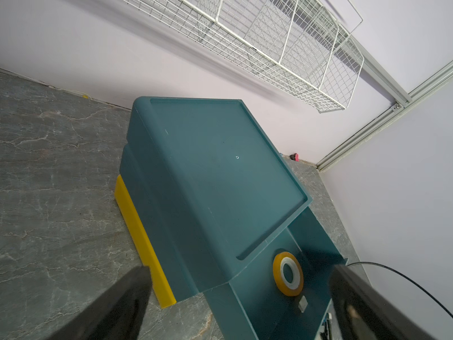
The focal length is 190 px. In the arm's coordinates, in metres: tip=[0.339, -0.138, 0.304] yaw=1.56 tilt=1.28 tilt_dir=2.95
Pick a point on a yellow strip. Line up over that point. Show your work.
Yellow strip: pixel (161, 287)
Spot straight below the gripper: (131, 330)
Offset right in the image ≈ 0.019 m
Offset up in the image ≈ 0.043 m
Image right, in the arm's axes = (cos(yaw), sin(yaw)) = (cos(1.56), sin(1.56)) = (0.011, 1.000)
Image up, in the arm's axes = (-sin(yaw), cos(yaw)) = (-1.000, 0.011)
Move = offset right × image right + offset up × image up = 0.019 × (0.011, 1.000) + 0.043 × (-1.000, 0.011) = (-0.043, 0.019) m
Target = tip + move = (0.339, -0.138) + (-0.043, 0.019) = (0.296, -0.119) m
Distance to move = √((-0.043)² + 0.019²) = 0.047 m
Lined up to begin with (within 0.02 m)? 0.047 ≥ 0.02, so no
